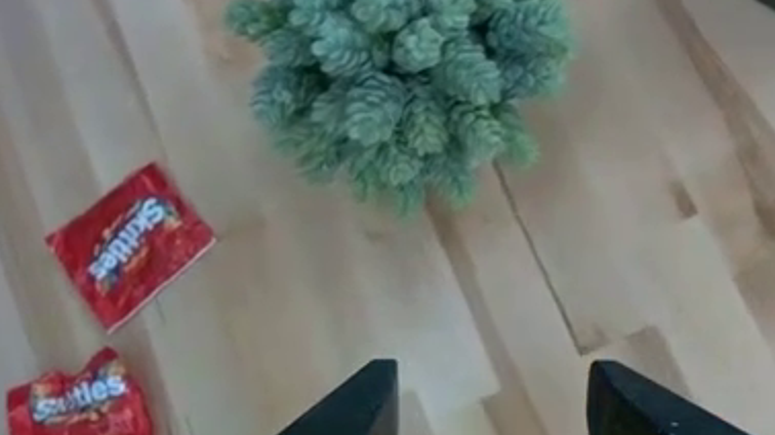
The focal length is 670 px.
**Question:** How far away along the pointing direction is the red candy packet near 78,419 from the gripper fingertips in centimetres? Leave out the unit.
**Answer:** 22.5

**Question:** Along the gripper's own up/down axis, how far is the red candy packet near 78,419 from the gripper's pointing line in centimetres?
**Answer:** down 14.6

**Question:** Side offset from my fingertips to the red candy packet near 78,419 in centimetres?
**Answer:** left 21.8

